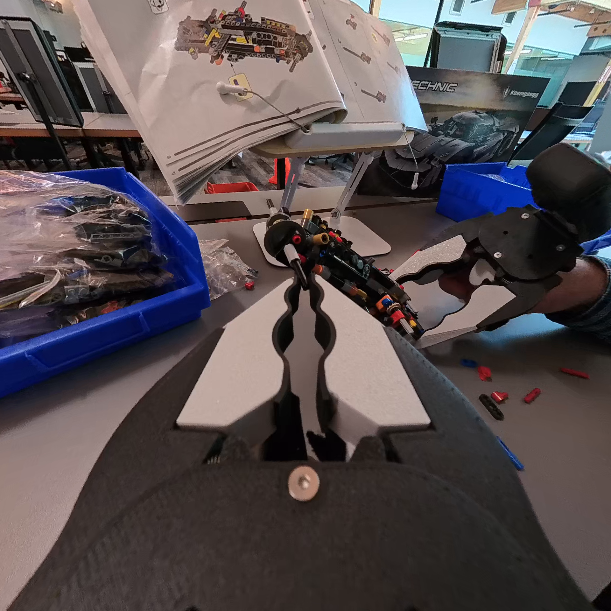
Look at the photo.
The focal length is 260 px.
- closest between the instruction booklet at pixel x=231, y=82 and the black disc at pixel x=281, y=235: the black disc
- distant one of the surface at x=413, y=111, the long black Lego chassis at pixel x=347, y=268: the surface at x=413, y=111
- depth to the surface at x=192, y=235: 23.9 centimeters
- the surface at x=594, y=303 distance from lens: 26.0 centimeters
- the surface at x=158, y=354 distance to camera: 25.7 centimeters
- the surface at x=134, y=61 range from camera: 24.9 centimeters
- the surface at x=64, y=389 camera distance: 22.3 centimeters
